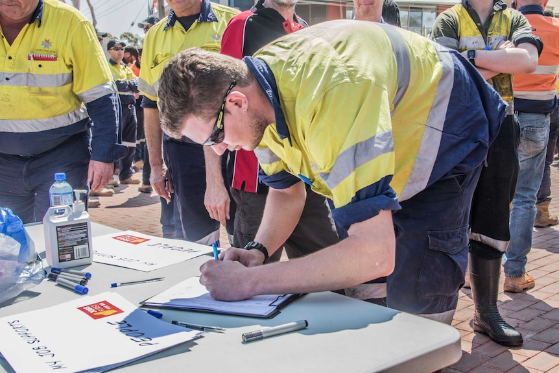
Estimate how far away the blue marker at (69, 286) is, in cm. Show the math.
Edges: (54, 280), (88, 292)
Actual size across the line of sight: about 11.1 cm
Size in pixels = sqrt((88 - 54)^2 + (292 - 280)^2) = 36 px
Focal length: about 570 px
Depth = focal length * actual size / size in pixels = 570 * 11.1 / 36 = 175.8 cm
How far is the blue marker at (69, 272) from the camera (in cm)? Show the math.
Edges: (51, 268), (91, 276)
Actual size across the line of sight: about 13.3 cm
Size in pixels = sqrt((91 - 51)^2 + (276 - 268)^2) = 41 px
Depth = focal length * actual size / size in pixels = 570 * 13.3 / 41 = 184.9 cm
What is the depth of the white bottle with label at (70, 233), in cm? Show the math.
Edges: (76, 190), (82, 265)
Actual size across the line of sight: about 25.9 cm
Size in pixels = sqrt((82 - 76)^2 + (265 - 190)^2) = 75 px
Depth = focal length * actual size / size in pixels = 570 * 25.9 / 75 = 196.8 cm
